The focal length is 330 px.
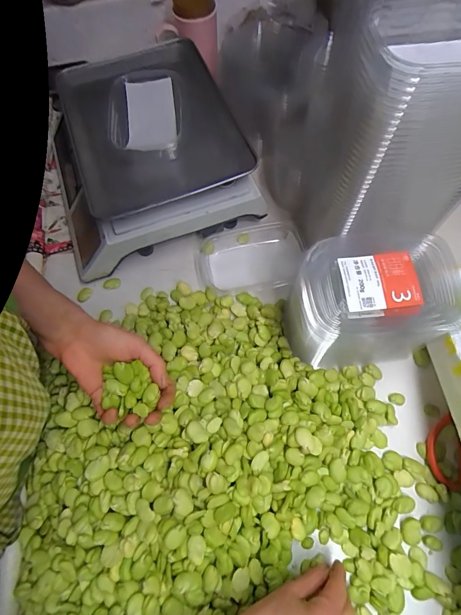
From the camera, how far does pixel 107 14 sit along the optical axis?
2.237 ft

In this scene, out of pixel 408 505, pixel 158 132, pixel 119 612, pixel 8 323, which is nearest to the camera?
pixel 8 323

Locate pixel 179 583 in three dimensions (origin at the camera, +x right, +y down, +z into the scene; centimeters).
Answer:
(-5.1, 27.6, 33.2)

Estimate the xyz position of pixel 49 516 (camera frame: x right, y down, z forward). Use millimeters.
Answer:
(-216, 249, 395)

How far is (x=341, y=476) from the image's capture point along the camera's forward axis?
0.404m

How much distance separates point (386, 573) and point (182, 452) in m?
0.266

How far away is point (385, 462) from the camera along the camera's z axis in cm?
41.9

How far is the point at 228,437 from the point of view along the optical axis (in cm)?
39.2

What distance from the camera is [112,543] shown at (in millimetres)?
345

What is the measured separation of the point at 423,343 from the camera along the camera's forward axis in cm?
43.2

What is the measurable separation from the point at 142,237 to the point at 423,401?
454 mm

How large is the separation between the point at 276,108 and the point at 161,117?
6.88 inches

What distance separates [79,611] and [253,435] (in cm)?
25.1

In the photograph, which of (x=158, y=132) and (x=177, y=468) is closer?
(x=177, y=468)

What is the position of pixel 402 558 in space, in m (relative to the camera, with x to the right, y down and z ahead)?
(0.193, 0.283, 0.374)

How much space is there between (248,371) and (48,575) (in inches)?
12.04

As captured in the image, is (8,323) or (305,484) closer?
(8,323)

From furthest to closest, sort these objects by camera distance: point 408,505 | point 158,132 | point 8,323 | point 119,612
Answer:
point 158,132, point 408,505, point 119,612, point 8,323

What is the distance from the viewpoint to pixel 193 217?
48.0 cm

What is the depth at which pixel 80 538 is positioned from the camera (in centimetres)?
34.9

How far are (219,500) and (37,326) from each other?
273 mm

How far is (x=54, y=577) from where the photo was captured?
1.150 feet

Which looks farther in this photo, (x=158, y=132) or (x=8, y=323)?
(x=158, y=132)
